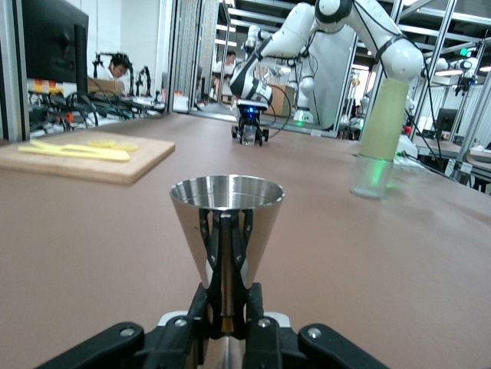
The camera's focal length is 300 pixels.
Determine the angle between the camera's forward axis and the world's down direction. 74 degrees
